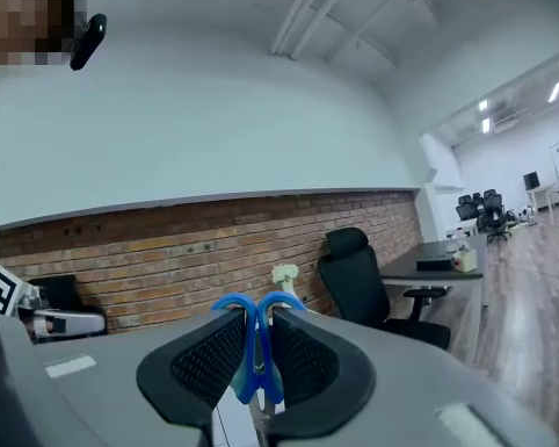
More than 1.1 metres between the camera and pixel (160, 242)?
No
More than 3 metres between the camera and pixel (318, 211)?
No
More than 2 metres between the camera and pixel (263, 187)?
No
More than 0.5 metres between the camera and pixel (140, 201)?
Yes
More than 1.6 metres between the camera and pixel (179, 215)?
No
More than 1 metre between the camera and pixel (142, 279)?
No
